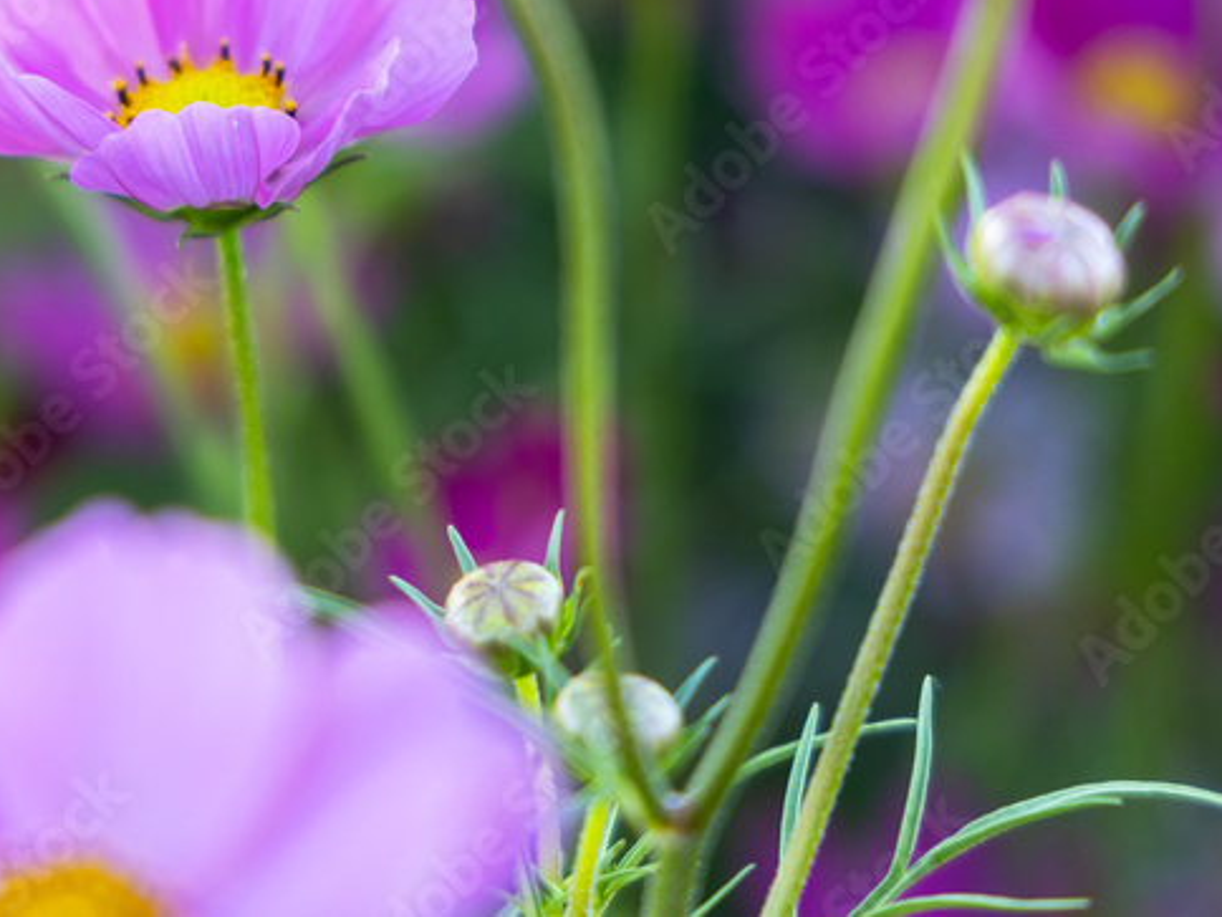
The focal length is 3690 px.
The span of the flower bud seen at column 1049, row 258 from edge to edge is 1.2 centimetres.
Taking depth into account, the green stem seen at column 907, row 228 and the flower bud seen at column 1049, row 258 are 1.8 centimetres apart.
